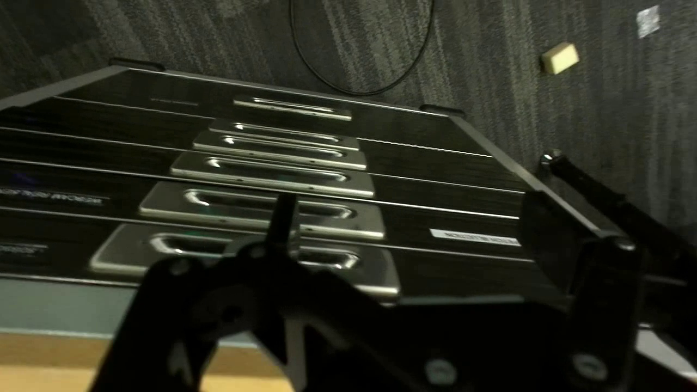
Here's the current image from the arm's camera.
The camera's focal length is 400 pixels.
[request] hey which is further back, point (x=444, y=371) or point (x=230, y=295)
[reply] As for point (x=444, y=371) and point (x=230, y=295), the farther away is point (x=230, y=295).
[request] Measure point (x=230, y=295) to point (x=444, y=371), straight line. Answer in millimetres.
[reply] Measured in 3D, the distance from point (x=230, y=295) to point (x=444, y=371) is 55 mm.
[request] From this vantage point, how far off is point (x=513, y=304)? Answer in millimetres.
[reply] Looking through the camera, point (x=513, y=304) is about 90 mm away.
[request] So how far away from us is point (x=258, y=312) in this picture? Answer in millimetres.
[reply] Looking through the camera, point (x=258, y=312) is about 103 mm away.
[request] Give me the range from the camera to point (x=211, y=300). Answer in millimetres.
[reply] The depth of point (x=211, y=300) is 96 mm.
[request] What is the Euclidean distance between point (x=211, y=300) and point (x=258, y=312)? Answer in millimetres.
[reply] Taking depth into account, point (x=211, y=300) and point (x=258, y=312) are 13 mm apart.
